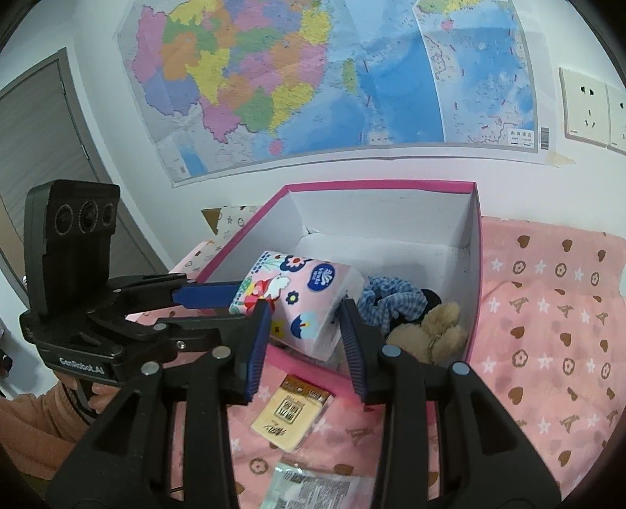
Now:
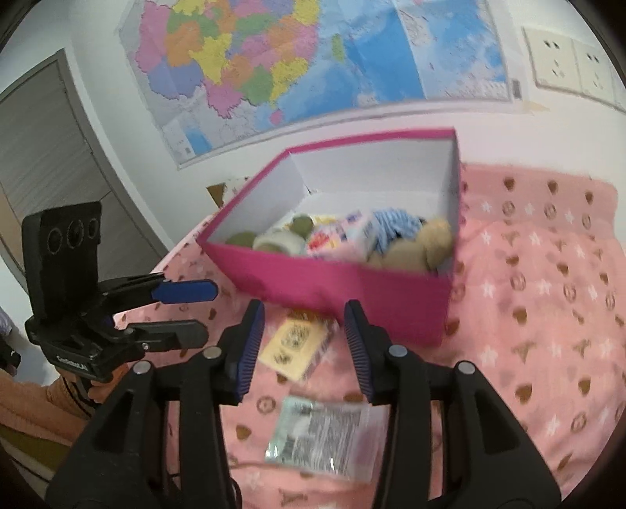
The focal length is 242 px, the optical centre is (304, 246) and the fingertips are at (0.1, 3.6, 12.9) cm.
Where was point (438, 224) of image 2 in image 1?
[449, 310]
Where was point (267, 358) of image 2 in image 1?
[259, 427]
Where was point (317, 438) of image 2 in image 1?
[307, 502]
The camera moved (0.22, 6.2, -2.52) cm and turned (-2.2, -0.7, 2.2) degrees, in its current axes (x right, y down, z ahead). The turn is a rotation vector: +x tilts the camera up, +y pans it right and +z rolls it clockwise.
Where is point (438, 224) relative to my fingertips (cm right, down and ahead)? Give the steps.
Same point in image 1: (449, 310)
Lens distortion: too large to triangulate
Depth ≈ 19.2 cm
Right of the camera ≈ 12.1 cm
Down from the camera ≈ -2.0 cm
From the fingertips = (right, down, depth) - fingertips = (12.1, -2.0, 19.2) - (0.1, 3.6, 12.9) = (12.0, -5.6, 6.3) cm
Between the fingers? no
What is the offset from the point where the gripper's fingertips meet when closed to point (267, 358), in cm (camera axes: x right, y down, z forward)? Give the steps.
Same point in image 1: (259, 427)
Lens distortion: too large to triangulate
Depth ≈ 21.9 cm
Right of the camera ≈ -3.6 cm
Down from the camera ≈ 11.1 cm
From the fingertips = (right, down, depth) - fingertips = (-3.6, 11.1, 21.9) - (0.1, 3.6, 12.9) = (-3.7, 7.5, 9.0) cm
Between the fingers? no
